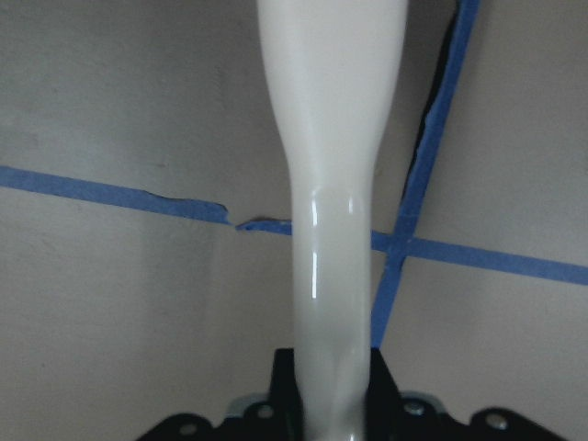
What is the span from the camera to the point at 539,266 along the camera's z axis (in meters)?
0.209

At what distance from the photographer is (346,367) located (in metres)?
0.126

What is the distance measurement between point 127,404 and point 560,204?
256 mm

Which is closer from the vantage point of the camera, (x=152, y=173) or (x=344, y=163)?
(x=344, y=163)

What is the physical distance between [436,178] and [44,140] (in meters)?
0.178

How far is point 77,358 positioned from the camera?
0.775ft

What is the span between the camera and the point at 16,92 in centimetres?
18.3

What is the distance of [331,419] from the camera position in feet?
0.418

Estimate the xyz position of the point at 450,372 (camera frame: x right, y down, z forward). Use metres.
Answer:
(0.084, 0.086, 0.235)

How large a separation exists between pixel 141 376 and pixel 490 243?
0.656 ft

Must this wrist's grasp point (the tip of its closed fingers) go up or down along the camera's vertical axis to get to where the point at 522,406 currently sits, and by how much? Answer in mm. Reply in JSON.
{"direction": "down", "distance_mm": 49}

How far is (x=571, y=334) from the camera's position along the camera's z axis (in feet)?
0.733

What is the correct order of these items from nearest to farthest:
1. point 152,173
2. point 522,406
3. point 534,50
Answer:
point 534,50 < point 152,173 < point 522,406

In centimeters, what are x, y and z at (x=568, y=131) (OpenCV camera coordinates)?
(11.7, -3.7, 18.4)

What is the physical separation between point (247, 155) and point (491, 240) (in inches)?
4.84

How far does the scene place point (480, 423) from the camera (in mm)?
106

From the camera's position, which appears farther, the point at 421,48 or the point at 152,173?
the point at 152,173

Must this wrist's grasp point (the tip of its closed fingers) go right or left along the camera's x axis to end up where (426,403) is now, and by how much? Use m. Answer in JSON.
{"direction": "right", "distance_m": 0.023}

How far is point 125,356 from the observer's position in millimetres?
235

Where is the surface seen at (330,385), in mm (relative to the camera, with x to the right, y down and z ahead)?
(9, 50, 127)

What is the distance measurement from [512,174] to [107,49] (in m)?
0.183

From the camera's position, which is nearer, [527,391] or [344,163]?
[344,163]

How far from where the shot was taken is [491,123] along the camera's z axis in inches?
7.21

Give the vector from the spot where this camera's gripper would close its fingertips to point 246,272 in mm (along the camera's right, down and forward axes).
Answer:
(-37, -32, 54)

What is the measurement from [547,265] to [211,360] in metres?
0.181

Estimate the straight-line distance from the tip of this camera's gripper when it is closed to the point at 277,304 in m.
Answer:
0.067

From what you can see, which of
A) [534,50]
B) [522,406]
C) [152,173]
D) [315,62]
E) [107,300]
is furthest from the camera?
[522,406]
